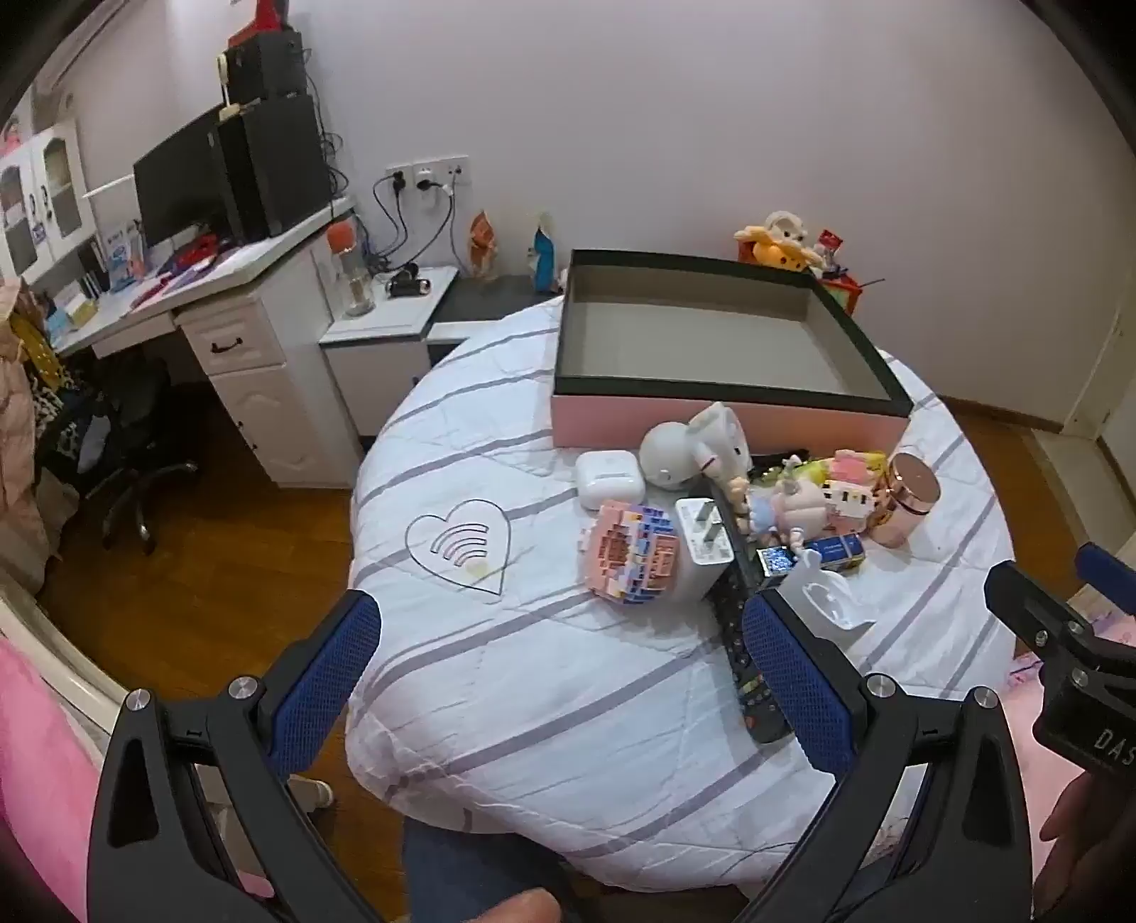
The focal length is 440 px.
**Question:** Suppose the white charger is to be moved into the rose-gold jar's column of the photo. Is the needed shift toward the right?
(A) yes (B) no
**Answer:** A

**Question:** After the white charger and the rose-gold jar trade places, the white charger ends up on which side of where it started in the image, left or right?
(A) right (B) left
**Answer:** A

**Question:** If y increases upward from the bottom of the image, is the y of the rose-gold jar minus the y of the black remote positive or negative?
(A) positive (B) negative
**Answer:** A

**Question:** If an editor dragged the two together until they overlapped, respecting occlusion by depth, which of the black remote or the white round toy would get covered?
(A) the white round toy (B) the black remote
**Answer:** A

